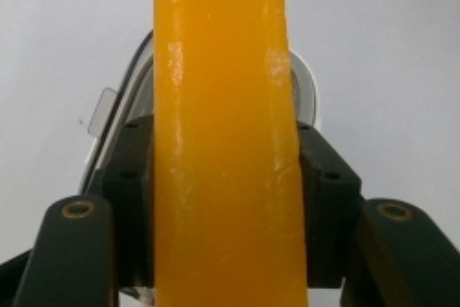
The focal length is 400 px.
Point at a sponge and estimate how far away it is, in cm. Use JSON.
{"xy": [225, 167], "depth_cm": 8.5}
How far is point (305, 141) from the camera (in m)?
0.096
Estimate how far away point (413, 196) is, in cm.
21.9
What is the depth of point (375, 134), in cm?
22.5
